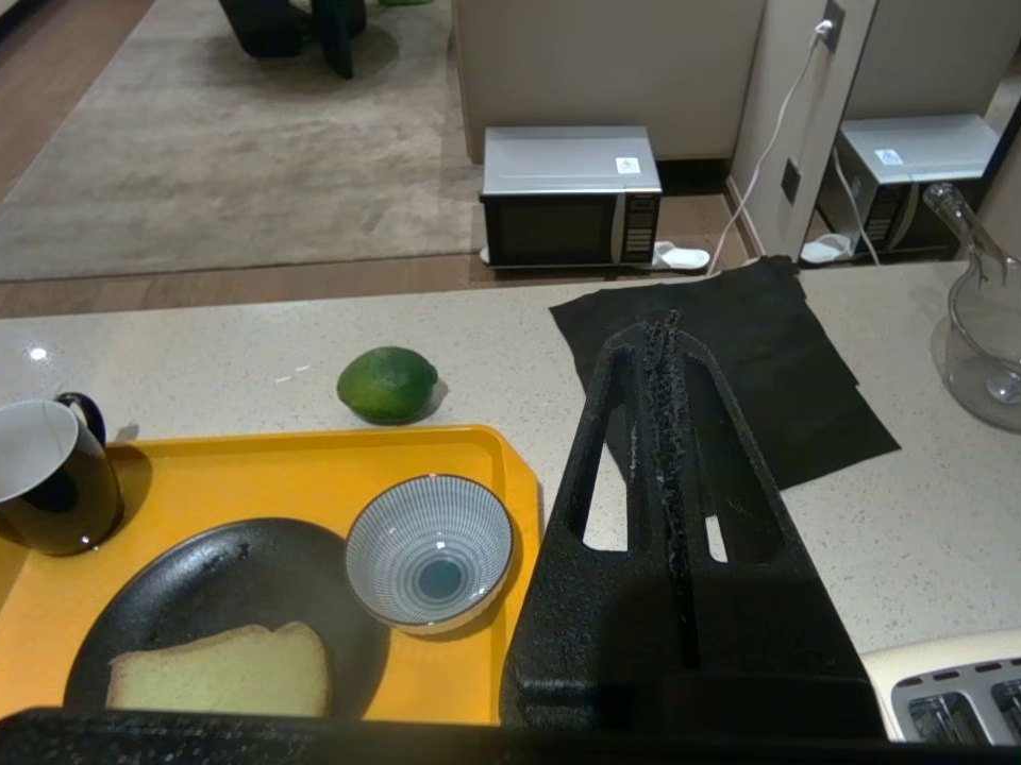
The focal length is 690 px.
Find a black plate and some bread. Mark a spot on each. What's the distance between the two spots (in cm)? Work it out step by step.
Black plate: at (255, 572), depth ≈ 50.1 cm
Bread: at (250, 670), depth ≈ 44.4 cm
Offset in the image plane ≈ 5.5 cm
Depth offset = 50.1 - 44.4 = 5.7 cm
Straight-line distance = √(offset in the image plane² + depth offset²) = √(5.5² + 5.7²) = 7.9 cm
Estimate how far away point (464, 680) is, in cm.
47.2
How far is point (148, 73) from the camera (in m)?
2.723
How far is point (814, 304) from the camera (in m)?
0.726
